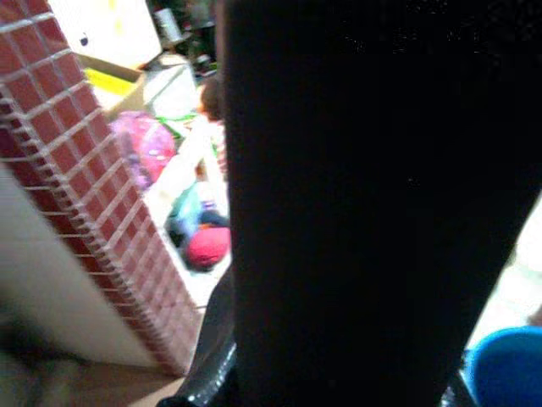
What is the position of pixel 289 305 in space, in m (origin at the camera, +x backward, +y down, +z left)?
(-0.067, 0.021, -0.003)

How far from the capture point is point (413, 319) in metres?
0.063

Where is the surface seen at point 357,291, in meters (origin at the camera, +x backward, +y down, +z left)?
(-0.063, 0.017, -0.016)

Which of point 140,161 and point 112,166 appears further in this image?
point 140,161

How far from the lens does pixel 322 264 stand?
61 mm

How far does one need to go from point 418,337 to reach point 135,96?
109.0 cm

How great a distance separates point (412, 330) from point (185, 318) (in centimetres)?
92.3

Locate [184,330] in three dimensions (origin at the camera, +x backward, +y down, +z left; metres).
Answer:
(-0.889, 0.344, 0.232)

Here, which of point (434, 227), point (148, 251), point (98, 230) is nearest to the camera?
point (434, 227)

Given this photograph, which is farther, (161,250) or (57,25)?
(161,250)

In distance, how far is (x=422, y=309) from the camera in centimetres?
6.2

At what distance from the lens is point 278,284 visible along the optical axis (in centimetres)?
6.5

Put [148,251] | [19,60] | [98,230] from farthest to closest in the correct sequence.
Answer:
[148,251] > [98,230] > [19,60]

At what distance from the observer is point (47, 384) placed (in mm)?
865

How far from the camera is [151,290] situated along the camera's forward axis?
2.454 ft

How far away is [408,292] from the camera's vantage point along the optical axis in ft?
0.200

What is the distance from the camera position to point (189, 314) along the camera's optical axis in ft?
3.011

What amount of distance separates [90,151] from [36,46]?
0.167 metres

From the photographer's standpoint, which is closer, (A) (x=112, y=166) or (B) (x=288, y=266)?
(B) (x=288, y=266)

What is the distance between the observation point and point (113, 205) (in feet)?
2.067

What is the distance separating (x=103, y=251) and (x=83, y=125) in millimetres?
220

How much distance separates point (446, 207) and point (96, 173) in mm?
633
